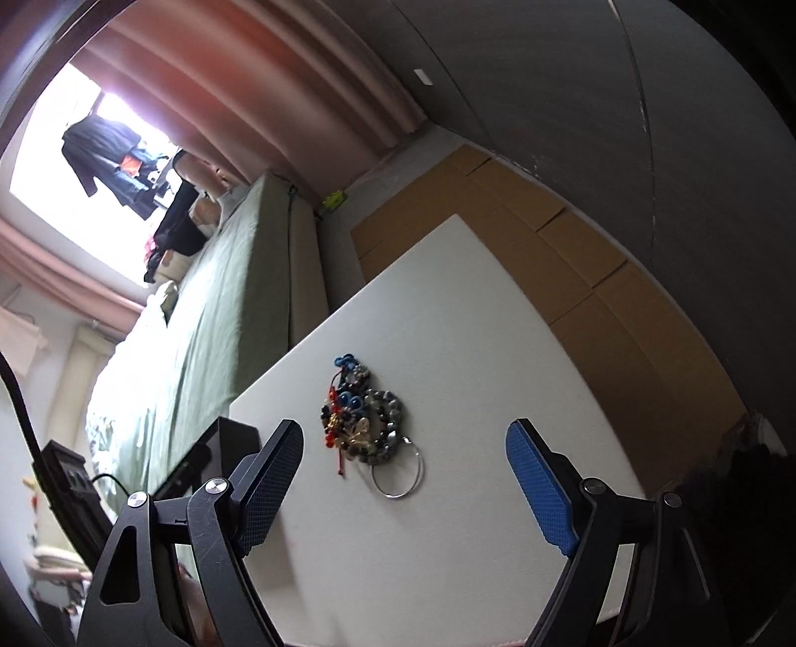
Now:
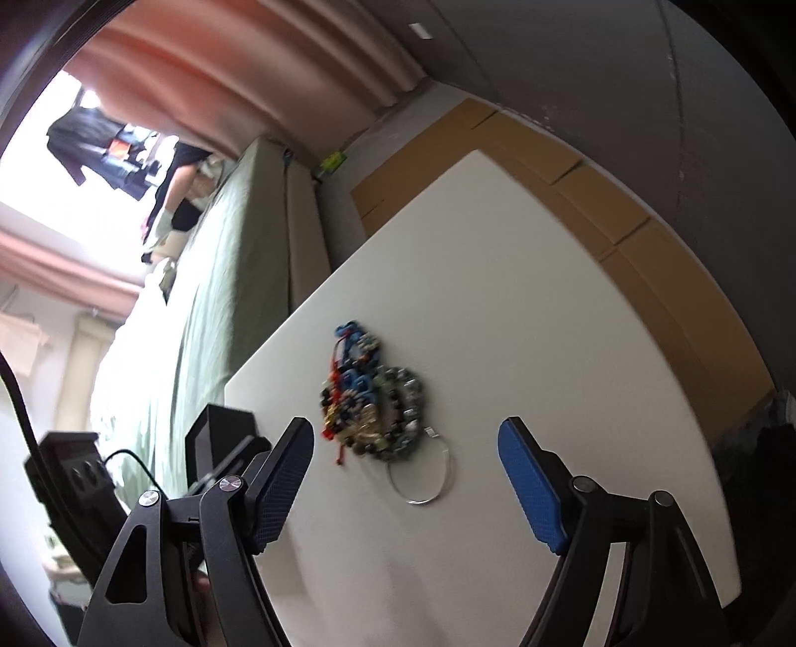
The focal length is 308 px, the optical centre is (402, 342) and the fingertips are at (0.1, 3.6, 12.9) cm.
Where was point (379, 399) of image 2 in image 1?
[369, 414]
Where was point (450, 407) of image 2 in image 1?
[423, 422]
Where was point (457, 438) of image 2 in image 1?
[428, 446]
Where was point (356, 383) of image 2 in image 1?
[351, 402]
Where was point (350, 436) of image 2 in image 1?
[346, 441]
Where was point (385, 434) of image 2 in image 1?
[374, 441]
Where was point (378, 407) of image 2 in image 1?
[369, 420]
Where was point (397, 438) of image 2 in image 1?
[382, 444]
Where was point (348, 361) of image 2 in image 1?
[345, 384]
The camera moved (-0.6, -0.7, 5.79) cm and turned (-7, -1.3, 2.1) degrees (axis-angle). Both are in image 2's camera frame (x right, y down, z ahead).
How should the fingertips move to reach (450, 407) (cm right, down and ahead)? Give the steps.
In image 1: (423, 422)
Lens distortion: small
Corrected for the turn = (423, 422) rotated by (7, 1.3, -2.1) degrees = (432, 382)
Parallax in y = 382 − 407 = -25 px
Pixels from centre = 382 − 342 = 40 px
Depth = (focal length × move down − pixels from centre × move ahead) ÷ parallax = (308 × (-0.7) − 40 × 5.79) ÷ (-25) = (-215.6 − 231.6) ÷ (-25) = -447.2 ÷ (-25) = 17.9 cm
Right of the camera = (x − centre x) × depth ÷ focal length = (450 − 402) × 17.9 ÷ 308 = 2.8 cm
Down from the camera = (y − centre y) × depth ÷ focal length = (407 − 342) × 17.9 ÷ 308 = 3.8 cm
From the fingertips = (right, down, depth) − fingertips = (2.8, 3.8, 17.9) − (0.1, 3.6, 12.9) = (2.7, 0.2, 5.0) cm
Between the fingers? no
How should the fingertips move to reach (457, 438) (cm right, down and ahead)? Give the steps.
In image 1: (428, 446)
Lens distortion: small
Corrected for the turn = (428, 446) rotated by (7, 1.3, -2.1) degrees = (437, 405)
Parallax in y = 405 − 438 = -33 px
Pixels from centre = 405 − 342 = 63 px
Depth = (focal length × move down − pixels from centre × move ahead) ÷ parallax = (308 × (-0.7) − 63 × 5.79) ÷ (-33) = (-215.6 − 364.77) ÷ (-33) = -580.37 ÷ (-33) = 17.6 cm
Right of the camera ≈ 3.3 cm
Down from the camera ≈ 5.8 cm
From the fingertips = (right, down, depth) − fingertips = (3.3, 5.8, 17.6) − (0.1, 3.6, 12.9) = (3.2, 2.2, 4.7) cm
Between the fingers? no
